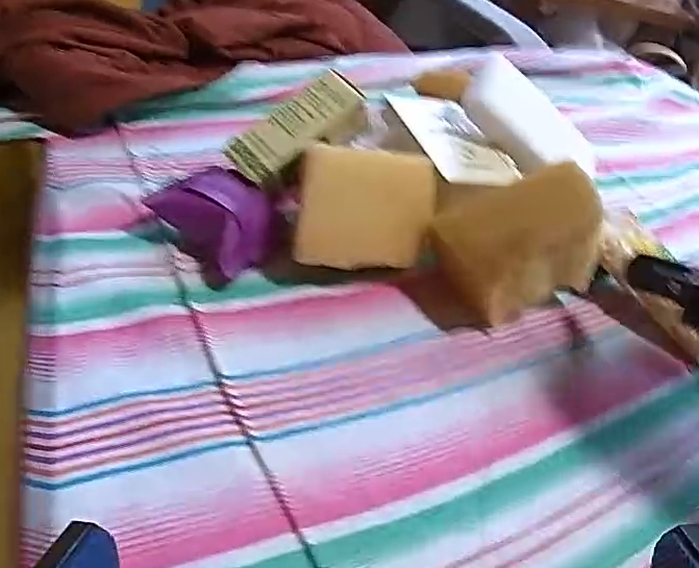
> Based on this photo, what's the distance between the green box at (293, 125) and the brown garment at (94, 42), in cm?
About 18.7 cm apart.
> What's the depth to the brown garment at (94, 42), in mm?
392 mm or so.
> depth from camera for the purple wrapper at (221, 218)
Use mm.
290 mm or so.
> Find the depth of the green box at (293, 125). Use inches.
About 12.4 in from the camera.
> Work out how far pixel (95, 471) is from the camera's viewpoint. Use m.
It's 0.202 m away.
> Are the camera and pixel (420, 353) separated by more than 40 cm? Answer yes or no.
no
